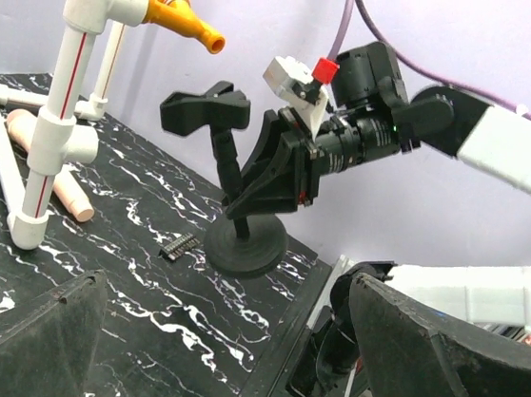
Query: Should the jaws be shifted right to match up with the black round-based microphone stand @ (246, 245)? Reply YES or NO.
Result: YES.
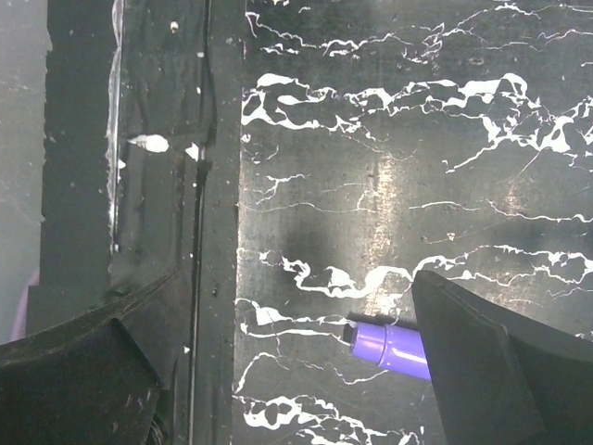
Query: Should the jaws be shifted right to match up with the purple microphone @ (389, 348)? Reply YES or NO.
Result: YES.
